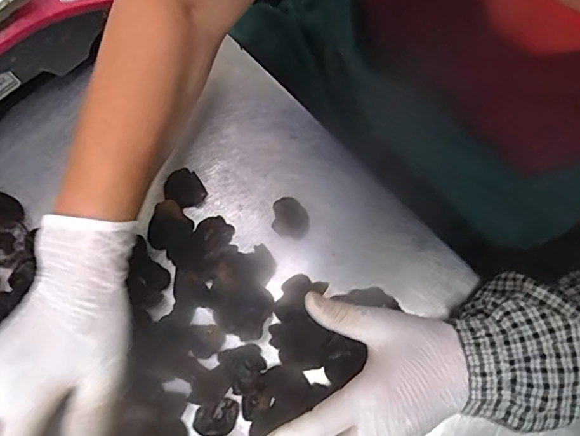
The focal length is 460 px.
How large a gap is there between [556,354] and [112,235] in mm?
274

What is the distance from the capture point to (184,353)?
1.147 ft

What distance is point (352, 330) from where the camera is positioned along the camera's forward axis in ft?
0.964

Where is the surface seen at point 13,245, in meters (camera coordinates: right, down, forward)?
(-0.223, 0.022, 0.373)

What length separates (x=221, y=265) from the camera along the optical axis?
33.4cm

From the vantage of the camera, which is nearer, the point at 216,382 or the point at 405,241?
the point at 216,382

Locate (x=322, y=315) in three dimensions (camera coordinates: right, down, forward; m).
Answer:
(0.021, 0.062, 0.297)

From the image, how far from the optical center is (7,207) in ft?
1.251

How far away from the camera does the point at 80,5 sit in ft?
1.193

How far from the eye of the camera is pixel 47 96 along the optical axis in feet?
1.369

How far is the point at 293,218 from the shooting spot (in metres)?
0.367

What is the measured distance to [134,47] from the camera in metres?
0.289

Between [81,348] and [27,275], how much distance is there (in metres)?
0.116

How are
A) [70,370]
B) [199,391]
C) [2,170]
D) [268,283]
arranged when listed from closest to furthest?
[70,370]
[199,391]
[268,283]
[2,170]

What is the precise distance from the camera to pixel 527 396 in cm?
27.9

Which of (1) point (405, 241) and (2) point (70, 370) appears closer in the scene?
(2) point (70, 370)

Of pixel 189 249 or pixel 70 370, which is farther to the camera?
pixel 189 249

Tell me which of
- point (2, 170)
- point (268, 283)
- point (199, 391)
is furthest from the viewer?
point (2, 170)

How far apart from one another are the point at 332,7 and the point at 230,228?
0.229 metres

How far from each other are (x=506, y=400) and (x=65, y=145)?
39.8 cm

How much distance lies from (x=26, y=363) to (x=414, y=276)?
0.268m

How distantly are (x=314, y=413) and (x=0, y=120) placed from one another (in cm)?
36.6

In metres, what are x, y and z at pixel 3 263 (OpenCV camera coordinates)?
(-0.229, 0.036, 0.371)
